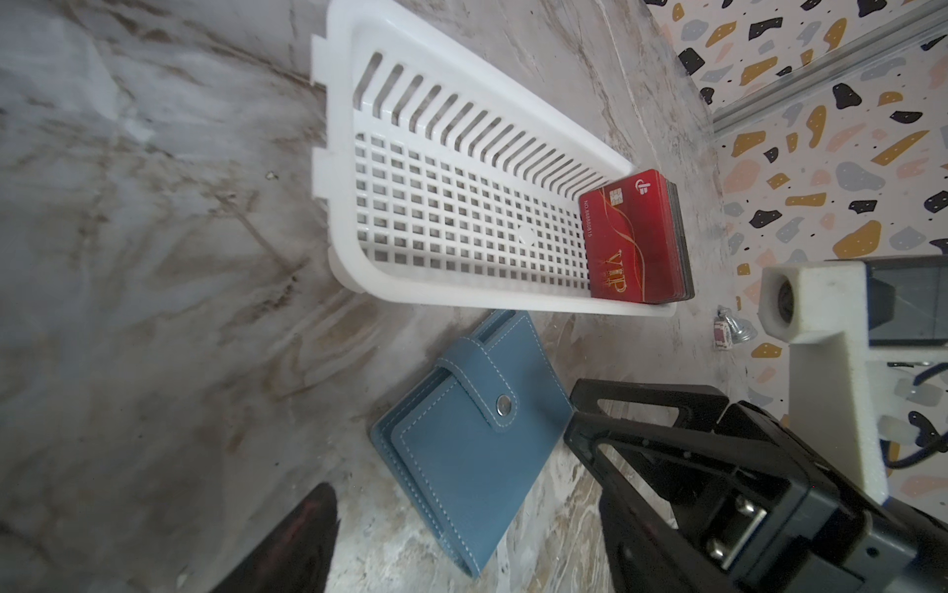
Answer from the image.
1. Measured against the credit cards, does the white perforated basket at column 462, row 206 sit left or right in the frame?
left
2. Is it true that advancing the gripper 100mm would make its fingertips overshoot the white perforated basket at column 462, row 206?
No
